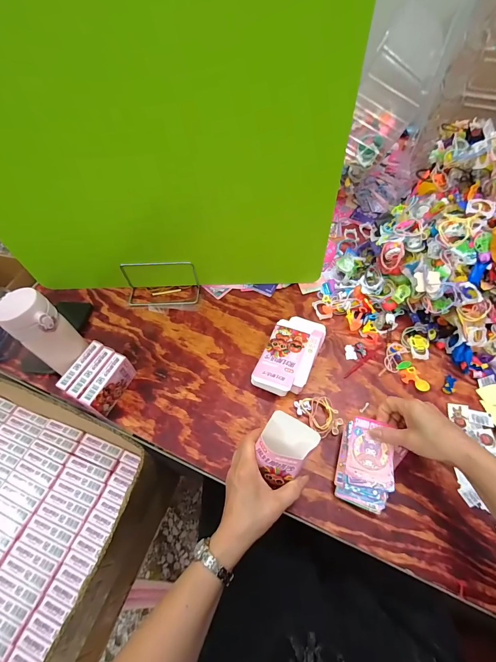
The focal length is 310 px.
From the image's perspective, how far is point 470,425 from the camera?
0.480m

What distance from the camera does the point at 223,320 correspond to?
62.0 cm

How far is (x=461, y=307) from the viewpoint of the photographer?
52.2cm

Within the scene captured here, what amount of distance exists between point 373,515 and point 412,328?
332 millimetres

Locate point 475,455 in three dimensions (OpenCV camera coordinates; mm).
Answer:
(267, 147, 362)

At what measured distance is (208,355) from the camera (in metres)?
0.581

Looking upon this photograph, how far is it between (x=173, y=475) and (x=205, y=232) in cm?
52.9

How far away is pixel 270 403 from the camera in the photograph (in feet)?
1.712

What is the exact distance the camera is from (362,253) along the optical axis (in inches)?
26.42

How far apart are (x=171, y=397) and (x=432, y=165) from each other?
65.1 cm

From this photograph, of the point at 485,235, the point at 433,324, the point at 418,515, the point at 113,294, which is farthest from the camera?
the point at 113,294

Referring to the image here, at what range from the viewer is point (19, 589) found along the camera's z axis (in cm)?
49.5

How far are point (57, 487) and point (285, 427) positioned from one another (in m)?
0.478

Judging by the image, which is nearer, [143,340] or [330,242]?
[143,340]

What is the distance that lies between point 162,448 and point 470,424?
1.601 feet

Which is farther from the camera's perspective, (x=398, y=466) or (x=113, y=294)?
(x=113, y=294)

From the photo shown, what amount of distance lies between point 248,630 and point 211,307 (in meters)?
0.488

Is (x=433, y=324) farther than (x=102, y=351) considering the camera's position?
Yes

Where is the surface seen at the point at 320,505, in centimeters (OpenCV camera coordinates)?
(10.3, 24.7, 43.9)

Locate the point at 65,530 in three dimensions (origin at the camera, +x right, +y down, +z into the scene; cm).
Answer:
(-31.7, 34.6, 53.5)

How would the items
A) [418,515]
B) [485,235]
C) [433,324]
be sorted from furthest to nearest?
[433,324]
[485,235]
[418,515]

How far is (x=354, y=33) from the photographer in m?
0.347

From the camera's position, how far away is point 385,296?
58.7 cm
